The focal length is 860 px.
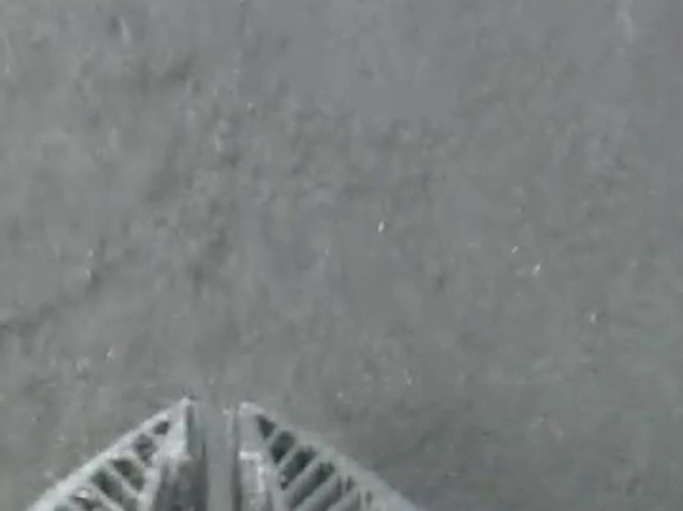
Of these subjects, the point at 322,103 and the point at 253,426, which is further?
the point at 322,103

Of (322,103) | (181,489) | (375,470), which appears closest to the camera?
(181,489)

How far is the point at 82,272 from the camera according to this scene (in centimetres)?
16.4

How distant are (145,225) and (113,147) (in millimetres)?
18

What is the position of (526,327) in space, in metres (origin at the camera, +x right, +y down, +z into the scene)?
(0.035, 0.014, 0.166)

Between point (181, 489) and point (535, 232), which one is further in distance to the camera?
point (535, 232)

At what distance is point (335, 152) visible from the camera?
0.174m

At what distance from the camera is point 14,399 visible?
0.156 metres

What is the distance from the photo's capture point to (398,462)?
0.157m

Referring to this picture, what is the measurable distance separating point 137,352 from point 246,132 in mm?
49

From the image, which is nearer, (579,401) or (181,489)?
(181,489)

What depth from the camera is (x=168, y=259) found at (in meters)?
0.166

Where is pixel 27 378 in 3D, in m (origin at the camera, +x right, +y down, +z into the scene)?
(-0.059, 0.023, 0.157)

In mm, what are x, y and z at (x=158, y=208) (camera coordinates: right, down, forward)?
(-36, -9, 168)

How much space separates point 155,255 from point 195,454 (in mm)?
57

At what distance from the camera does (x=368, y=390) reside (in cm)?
16.0

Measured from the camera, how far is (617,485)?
0.158 meters

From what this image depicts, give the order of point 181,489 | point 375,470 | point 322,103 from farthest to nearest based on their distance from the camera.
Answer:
point 322,103 → point 375,470 → point 181,489

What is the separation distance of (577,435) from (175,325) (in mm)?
77

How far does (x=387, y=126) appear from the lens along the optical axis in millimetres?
176

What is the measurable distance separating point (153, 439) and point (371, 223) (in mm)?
70

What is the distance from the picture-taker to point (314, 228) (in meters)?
0.169

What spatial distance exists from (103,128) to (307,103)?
0.041 meters
